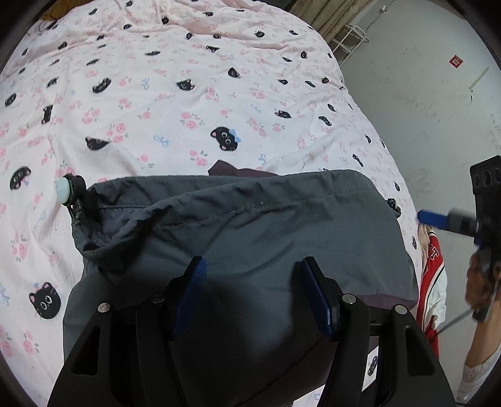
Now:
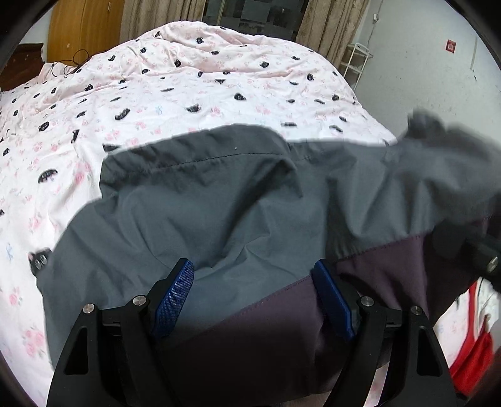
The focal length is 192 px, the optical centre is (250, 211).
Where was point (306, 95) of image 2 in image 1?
[297, 73]
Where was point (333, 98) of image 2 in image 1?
[323, 80]
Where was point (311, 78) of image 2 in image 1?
[304, 56]
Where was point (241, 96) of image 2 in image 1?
[235, 72]
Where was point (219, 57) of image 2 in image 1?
[212, 19]
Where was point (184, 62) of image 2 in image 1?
[172, 19]
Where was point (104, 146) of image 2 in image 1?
[88, 140]
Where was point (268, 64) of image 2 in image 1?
[263, 34]
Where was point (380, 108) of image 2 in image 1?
[362, 91]
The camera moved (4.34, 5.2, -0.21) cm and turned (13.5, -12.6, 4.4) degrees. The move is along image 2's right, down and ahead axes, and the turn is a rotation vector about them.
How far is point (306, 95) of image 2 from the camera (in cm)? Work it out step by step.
Match in image 1: (297, 73)
Lens distortion: too large to triangulate
Estimated depth ≈ 47.9 cm
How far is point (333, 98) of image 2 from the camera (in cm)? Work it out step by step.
Match in image 1: (323, 80)
Lens distortion: too large to triangulate
Estimated depth ≈ 53.6 cm
